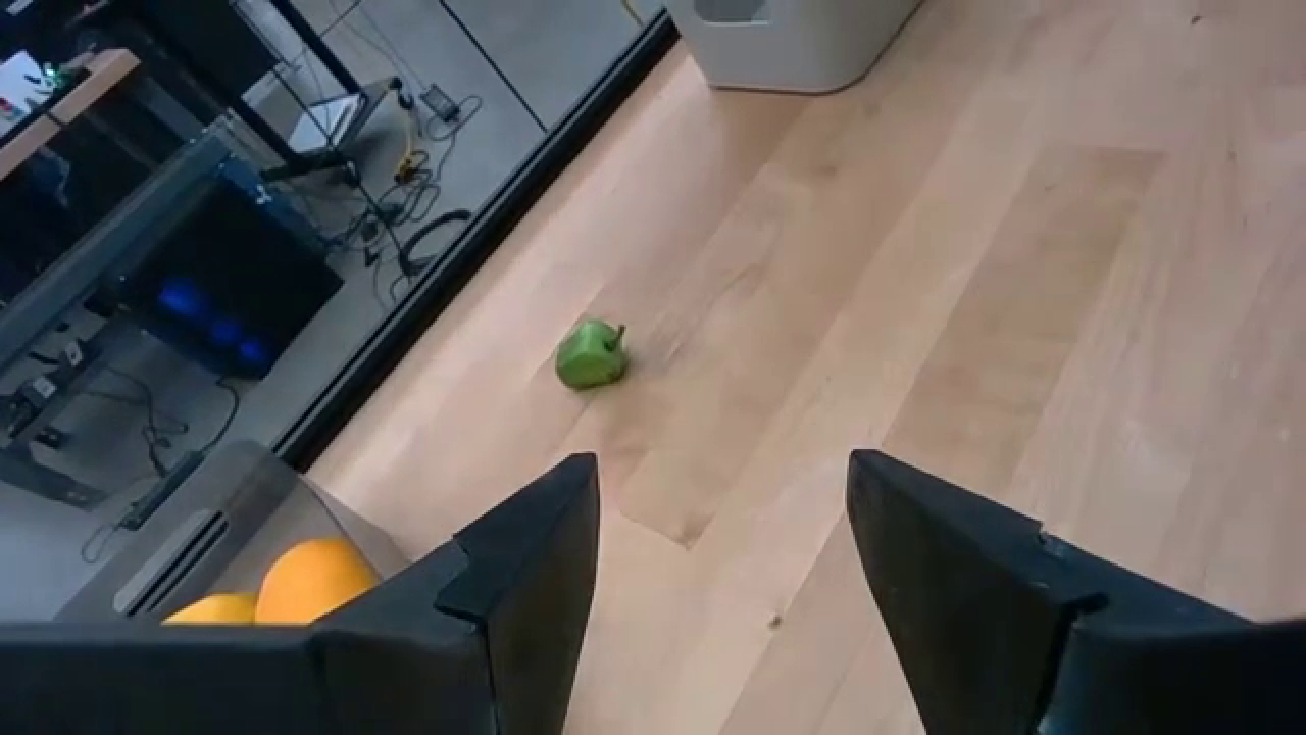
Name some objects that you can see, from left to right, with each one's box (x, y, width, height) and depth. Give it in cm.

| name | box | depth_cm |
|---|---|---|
| black computer tower | [118, 172, 225, 206] | 224.3 |
| gray plastic bin | [665, 0, 255, 94] | 39.0 |

